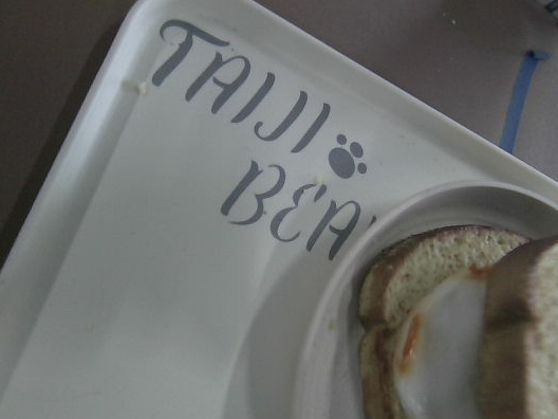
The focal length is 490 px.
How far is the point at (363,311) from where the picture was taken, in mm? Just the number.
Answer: 198
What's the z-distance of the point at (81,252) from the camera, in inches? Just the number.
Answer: 6.9
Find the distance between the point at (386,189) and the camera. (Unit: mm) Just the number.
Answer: 229
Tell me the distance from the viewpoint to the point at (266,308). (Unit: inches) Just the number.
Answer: 7.9
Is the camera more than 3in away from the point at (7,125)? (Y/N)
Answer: Y
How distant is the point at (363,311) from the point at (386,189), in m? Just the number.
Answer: 0.061
